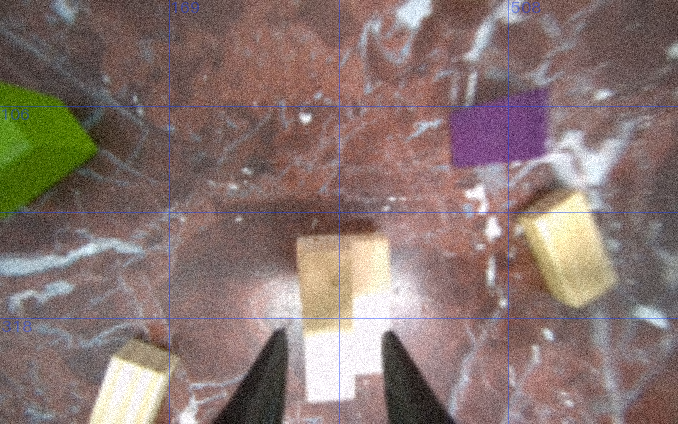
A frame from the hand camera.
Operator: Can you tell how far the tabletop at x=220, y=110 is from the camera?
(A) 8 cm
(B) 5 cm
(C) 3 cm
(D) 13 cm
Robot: D
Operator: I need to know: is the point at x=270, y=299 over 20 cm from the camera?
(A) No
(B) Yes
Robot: A
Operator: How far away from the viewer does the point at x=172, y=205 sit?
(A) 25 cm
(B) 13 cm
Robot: B
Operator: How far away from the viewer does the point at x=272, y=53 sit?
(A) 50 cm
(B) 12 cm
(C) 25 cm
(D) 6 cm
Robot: B
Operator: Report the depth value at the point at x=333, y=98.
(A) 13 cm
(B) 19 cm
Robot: A
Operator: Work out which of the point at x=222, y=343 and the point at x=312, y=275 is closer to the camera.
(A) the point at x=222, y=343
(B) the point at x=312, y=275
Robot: B
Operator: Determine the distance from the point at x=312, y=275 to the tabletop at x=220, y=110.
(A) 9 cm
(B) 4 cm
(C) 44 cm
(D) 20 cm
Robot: A
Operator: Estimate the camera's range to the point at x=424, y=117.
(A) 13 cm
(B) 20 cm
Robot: A
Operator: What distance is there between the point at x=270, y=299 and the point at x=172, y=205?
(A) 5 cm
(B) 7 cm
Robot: B
